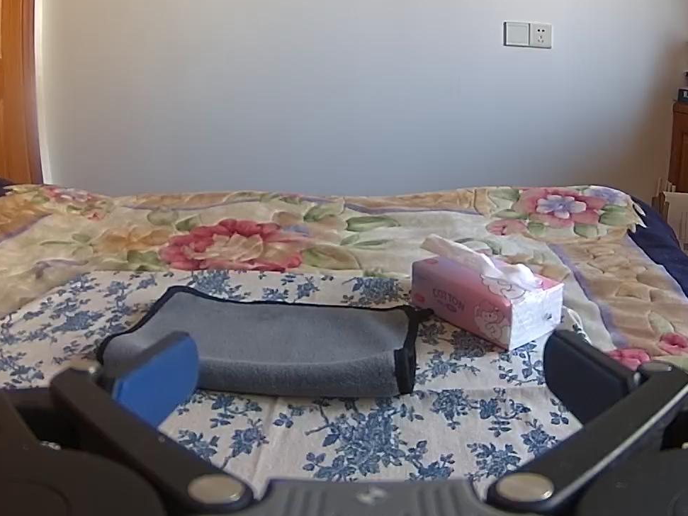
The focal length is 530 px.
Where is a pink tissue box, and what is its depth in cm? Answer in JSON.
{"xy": [506, 315], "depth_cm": 50.8}
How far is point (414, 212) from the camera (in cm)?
104.4
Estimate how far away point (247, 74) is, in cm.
182.8
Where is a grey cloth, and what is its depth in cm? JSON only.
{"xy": [254, 346], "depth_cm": 50.6}
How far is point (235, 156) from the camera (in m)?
1.912
